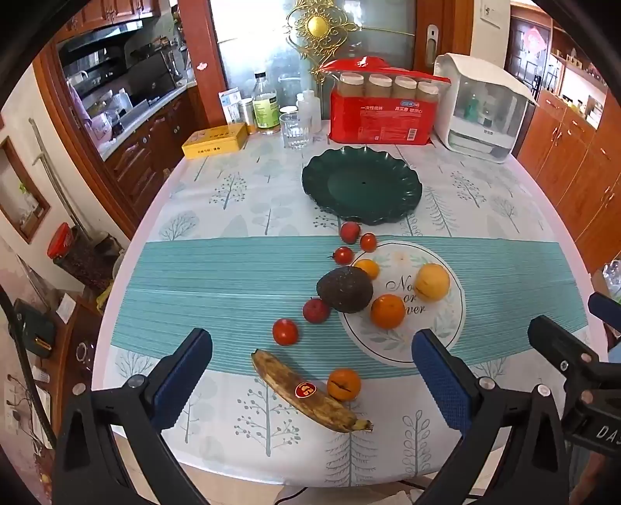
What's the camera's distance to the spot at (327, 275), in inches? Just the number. 12.0
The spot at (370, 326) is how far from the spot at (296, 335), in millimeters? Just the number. 101
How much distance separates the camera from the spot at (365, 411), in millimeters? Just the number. 245
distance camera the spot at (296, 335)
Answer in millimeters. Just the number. 288
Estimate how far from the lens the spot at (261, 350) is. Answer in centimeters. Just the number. 26.4
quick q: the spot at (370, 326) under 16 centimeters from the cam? no
